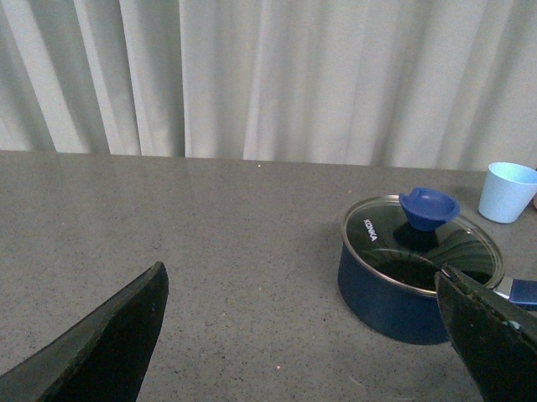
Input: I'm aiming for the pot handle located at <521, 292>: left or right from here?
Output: Right!
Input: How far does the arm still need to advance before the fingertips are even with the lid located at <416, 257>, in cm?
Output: 19.3cm more.
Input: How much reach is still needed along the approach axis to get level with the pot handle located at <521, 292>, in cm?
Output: 16.2cm ahead.
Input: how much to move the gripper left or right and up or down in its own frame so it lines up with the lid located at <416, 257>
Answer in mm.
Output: Go 144mm to the right and 148mm down.
